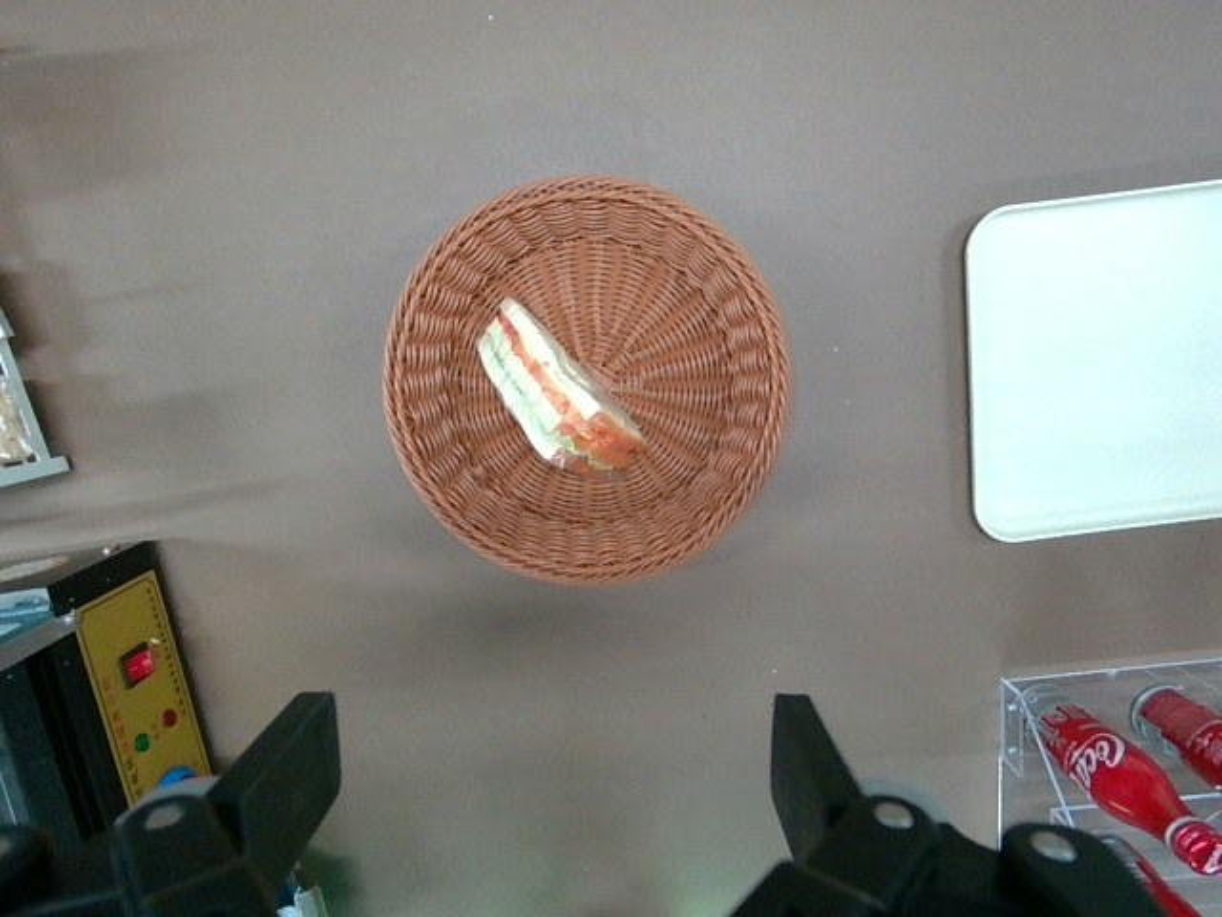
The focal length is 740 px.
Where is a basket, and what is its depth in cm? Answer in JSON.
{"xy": [631, 276], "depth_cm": 56.0}
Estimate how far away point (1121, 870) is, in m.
0.092
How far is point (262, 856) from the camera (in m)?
0.116
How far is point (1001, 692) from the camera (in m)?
0.636
